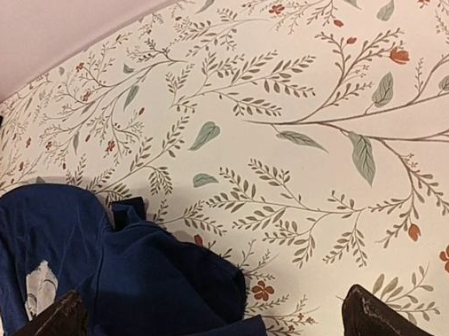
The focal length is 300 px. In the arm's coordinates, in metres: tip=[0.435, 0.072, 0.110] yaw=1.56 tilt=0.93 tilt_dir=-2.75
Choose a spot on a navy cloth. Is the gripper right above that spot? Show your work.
Navy cloth: at (164, 300)
Where the gripper would land: (291, 287)
Offset right in the picture ≈ -0.071 m
Offset up in the picture ≈ -0.005 m
Picture right, in the arm's axes = (cos(yaw), sin(yaw)) = (cos(1.56), sin(1.56)) = (0.011, 1.000)
Picture up, in the arm's axes = (-sin(yaw), cos(yaw)) = (-1.000, 0.011)
Move = offset right · picture right + offset up · picture up = -0.071 · (0.011, 1.000) + (-0.005) · (-1.000, 0.011) = (0.004, -0.071) m
New position = tip + move = (0.435, 0.072) + (0.004, -0.071) = (0.439, 0.001) m
Distance to move = √(0.004² + (-0.071)²) = 0.071 m
Lined up (within 0.02 m)? 0.071 ≥ 0.02, so no
